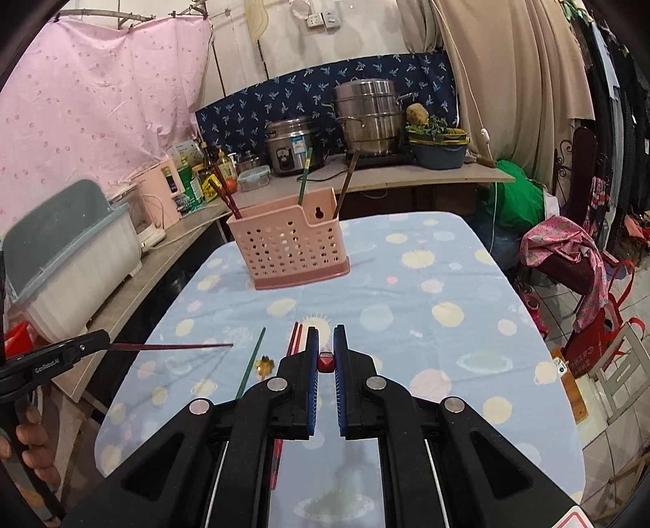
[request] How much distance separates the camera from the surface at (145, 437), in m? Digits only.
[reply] 0.234
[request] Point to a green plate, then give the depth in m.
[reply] Green plate not found.
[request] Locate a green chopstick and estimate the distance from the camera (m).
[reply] (251, 362), 0.332 metres
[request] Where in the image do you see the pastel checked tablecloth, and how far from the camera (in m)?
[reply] Not in the image.
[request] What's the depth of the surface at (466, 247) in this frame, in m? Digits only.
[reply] 0.439
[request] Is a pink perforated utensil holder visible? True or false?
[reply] True.
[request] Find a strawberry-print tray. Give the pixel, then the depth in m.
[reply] Not visible.
